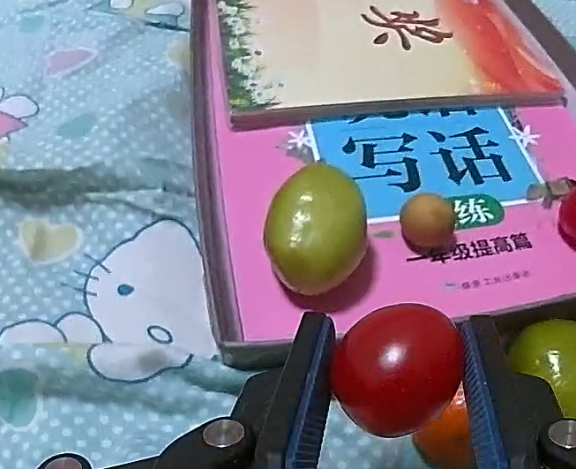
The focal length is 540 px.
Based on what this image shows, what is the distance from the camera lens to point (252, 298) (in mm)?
215

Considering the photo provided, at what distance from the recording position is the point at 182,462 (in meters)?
0.078

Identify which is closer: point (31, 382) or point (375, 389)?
point (375, 389)

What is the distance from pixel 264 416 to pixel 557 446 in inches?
1.90

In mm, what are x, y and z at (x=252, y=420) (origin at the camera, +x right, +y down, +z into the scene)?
(-7, 32, 90)

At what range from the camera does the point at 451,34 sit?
32.4 centimetres

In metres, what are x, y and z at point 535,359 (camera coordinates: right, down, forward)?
(0.087, 0.047, 0.177)

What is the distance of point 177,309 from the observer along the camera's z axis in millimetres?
214

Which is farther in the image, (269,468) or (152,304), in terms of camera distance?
(152,304)

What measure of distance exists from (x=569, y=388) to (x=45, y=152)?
23.7 cm

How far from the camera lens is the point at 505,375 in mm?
92

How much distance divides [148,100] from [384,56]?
0.137 m

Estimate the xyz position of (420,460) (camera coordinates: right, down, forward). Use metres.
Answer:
(0.045, 0.083, 0.183)

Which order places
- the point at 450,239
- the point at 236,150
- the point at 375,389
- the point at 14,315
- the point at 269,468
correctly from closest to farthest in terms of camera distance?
the point at 269,468 < the point at 375,389 < the point at 14,315 < the point at 450,239 < the point at 236,150

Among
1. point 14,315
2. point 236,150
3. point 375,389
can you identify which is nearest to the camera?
point 375,389

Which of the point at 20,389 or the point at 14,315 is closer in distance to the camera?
the point at 20,389

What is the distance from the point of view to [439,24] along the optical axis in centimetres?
33.0

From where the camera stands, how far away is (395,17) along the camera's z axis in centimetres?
33.2

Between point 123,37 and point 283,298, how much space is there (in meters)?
0.199

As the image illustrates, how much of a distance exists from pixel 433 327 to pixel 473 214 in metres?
0.149

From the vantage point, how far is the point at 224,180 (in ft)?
0.832

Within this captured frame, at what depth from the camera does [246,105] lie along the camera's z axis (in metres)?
0.270

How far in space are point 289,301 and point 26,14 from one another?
271mm
